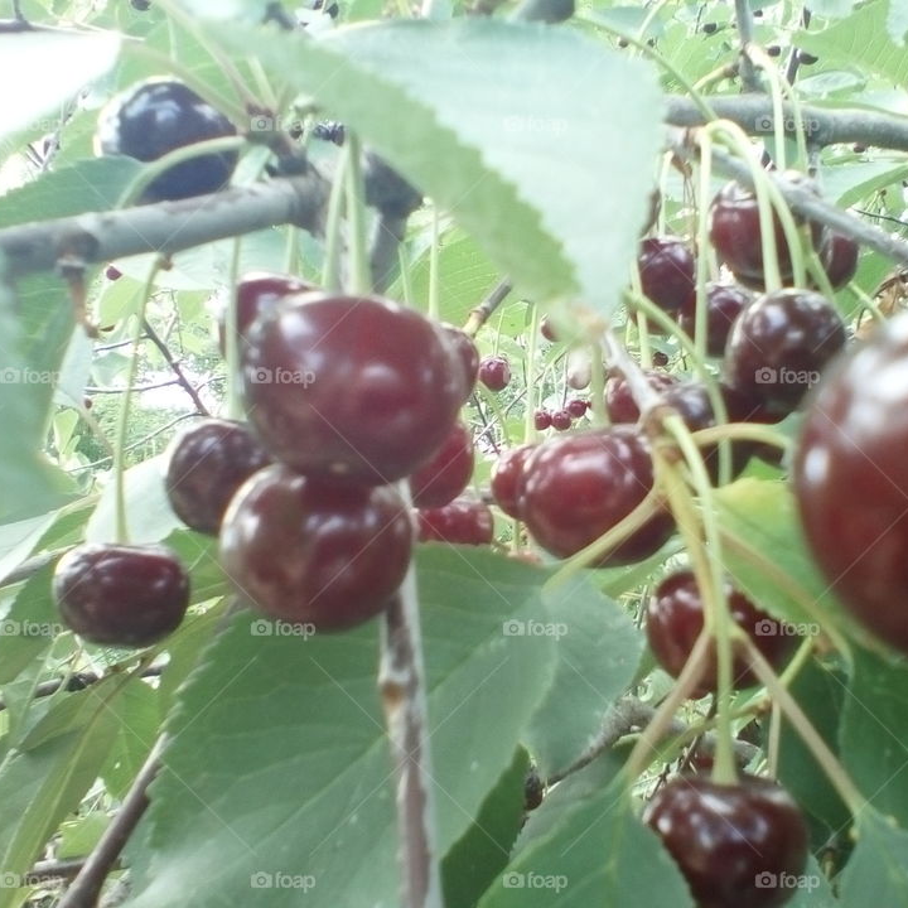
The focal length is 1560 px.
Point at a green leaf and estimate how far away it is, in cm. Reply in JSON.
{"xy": [498, 136], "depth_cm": 12.2}
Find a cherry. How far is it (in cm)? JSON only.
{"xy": [351, 387], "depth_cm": 14.7}
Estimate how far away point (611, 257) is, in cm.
11.6
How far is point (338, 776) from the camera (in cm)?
16.9
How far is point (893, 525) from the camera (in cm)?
11.3
